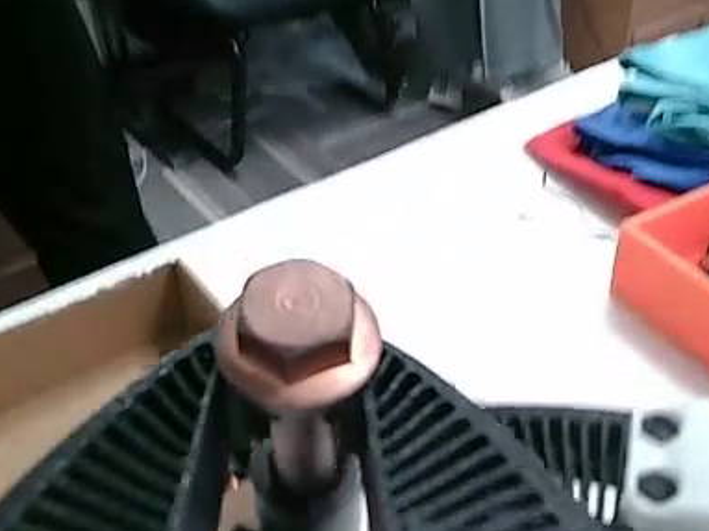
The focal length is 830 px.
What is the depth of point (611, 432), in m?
0.148
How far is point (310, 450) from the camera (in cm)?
12.6
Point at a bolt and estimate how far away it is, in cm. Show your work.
Location: (293, 304)
Endpoints: (296, 261), (296, 380)
Size in pixels = 380 - 261 = 119 px
Real size ≈ 1.7 cm
Depth = focal length * real size / size in pixels = 830 * 1.7 / 119 = 11.9 cm
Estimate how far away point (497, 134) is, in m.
0.632
